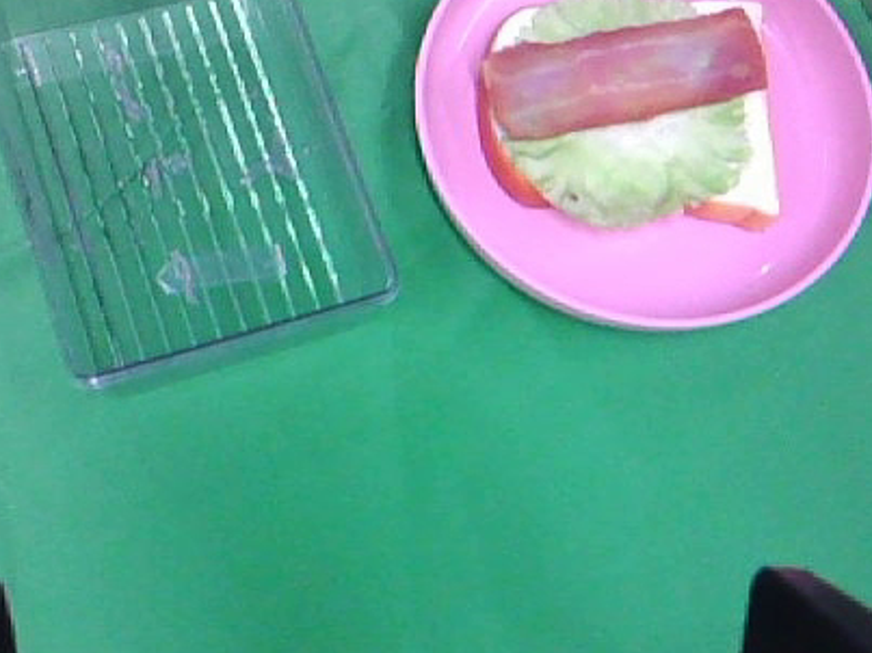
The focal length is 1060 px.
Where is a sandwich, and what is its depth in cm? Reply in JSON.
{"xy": [624, 113], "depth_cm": 47.4}
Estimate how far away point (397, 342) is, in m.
0.467
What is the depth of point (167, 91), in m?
0.483
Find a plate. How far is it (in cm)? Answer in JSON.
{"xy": [680, 271], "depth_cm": 48.5}
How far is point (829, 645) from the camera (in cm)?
10.1
